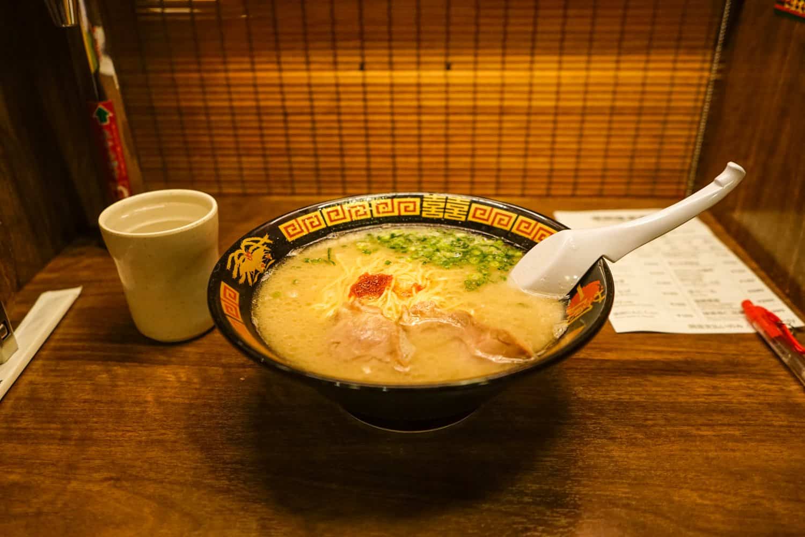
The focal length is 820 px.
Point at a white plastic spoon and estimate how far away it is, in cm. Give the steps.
Position in the image: (609, 241)
Endpoints: (511, 284), (745, 173)
Size in pixels = √((745 − 511)² + (284 − 173)²) = 259 px
Physical size ≈ 14.0 cm
Depth = focal length × physical size / size in pixels = 820 × 14.0 / 259 = 44.3 cm
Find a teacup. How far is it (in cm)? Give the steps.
Position in the image: (164, 259)
Endpoints: (156, 191), (175, 340)
Size in pixels = √((175 − 156)² + (340 − 191)²) = 150 px
Physical size ≈ 9.1 cm
Depth = focal length × physical size / size in pixels = 820 × 9.1 / 150 = 49.7 cm
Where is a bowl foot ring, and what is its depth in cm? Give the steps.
Position in the image: (410, 422)
Endpoints: (344, 411), (473, 413)
Size in pixels = √((473 − 344)² + (413 − 411)²) = 129 px
Physical size ≈ 6.8 cm
Depth = focal length × physical size / size in pixels = 820 × 6.8 / 129 = 43.2 cm
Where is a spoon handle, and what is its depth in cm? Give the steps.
Position in the image: (664, 218)
Endpoints: (600, 249), (745, 175)
Size in pixels = √((745 − 600)² + (249 − 175)²) = 163 px
Physical size ≈ 8.8 cm
Depth = focal length × physical size / size in pixels = 820 × 8.8 / 163 = 44.3 cm
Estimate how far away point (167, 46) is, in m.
0.659
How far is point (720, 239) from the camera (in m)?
0.642
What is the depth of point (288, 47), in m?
0.657
